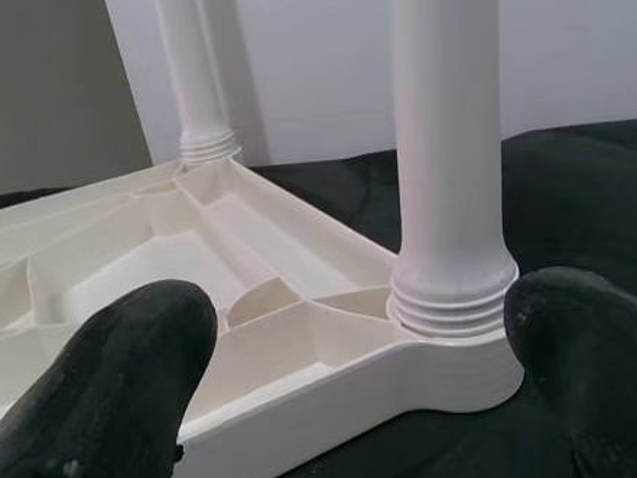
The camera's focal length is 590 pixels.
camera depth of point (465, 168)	189 mm
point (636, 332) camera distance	71 mm
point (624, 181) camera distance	320 mm
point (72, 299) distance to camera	330 mm
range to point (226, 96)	511 mm
